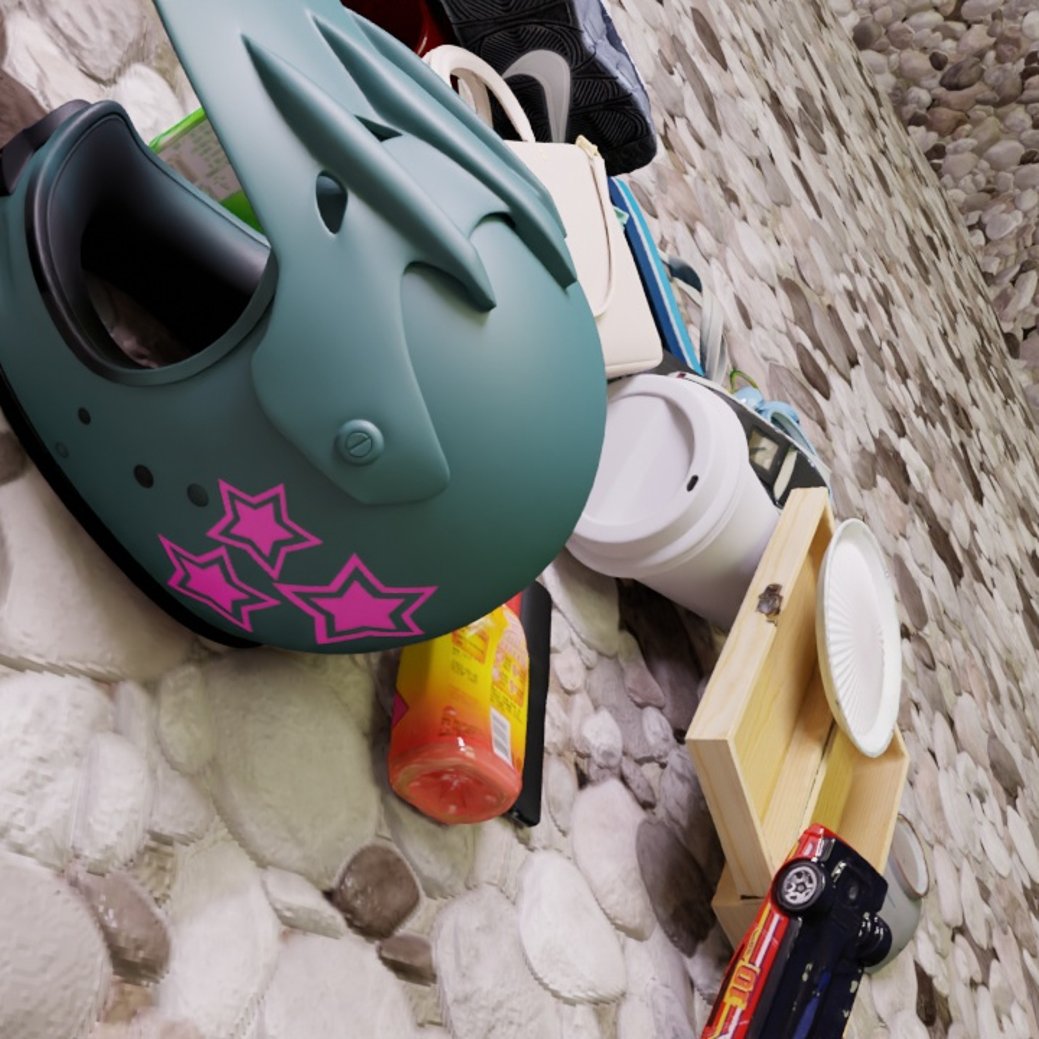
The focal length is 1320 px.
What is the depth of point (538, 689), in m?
0.69
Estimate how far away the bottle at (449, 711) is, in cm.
63.5
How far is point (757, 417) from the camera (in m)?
0.92
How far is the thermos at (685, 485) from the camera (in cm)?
88.0
